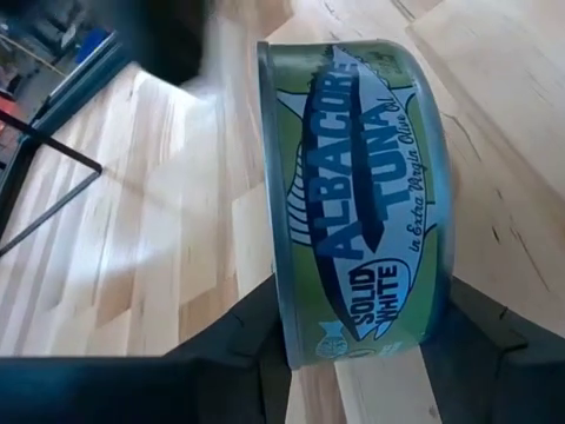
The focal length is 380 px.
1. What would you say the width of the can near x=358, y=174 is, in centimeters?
Approx. 3.3 cm.
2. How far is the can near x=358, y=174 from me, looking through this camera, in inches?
Approx. 2.6 in.
